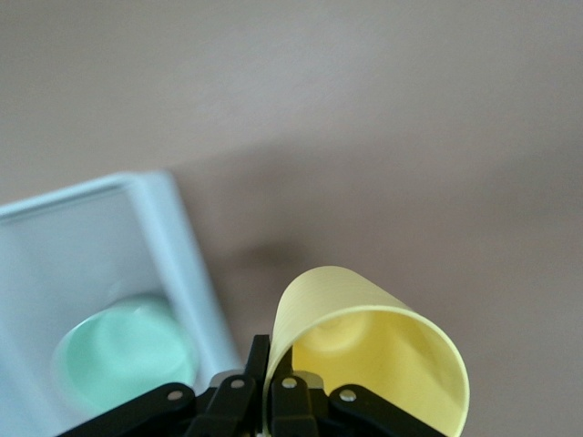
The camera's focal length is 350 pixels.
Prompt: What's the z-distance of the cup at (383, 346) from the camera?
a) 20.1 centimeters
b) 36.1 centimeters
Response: a

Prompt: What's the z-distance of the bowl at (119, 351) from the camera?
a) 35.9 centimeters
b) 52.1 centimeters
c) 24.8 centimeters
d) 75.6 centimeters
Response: a

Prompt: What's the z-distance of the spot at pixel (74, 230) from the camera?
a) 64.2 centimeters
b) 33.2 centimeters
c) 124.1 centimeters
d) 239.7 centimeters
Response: b

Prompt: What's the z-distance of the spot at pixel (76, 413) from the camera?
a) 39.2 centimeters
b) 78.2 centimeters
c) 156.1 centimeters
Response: a

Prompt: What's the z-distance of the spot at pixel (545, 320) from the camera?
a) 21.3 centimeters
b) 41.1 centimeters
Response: b

